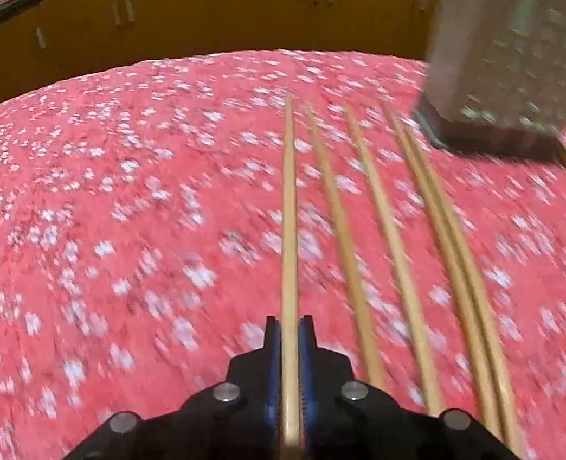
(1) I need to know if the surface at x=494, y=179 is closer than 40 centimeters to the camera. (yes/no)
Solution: yes
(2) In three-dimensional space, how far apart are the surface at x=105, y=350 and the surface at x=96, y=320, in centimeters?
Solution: Estimated: 1.6 centimeters.
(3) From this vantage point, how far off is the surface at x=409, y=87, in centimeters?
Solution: I'd say 26.4 centimeters.
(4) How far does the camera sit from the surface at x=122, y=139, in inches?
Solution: I'd estimate 8.4 inches.
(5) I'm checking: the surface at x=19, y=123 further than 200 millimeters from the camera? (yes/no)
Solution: yes
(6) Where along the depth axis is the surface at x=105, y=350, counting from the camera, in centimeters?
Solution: 12.1 centimeters or so.
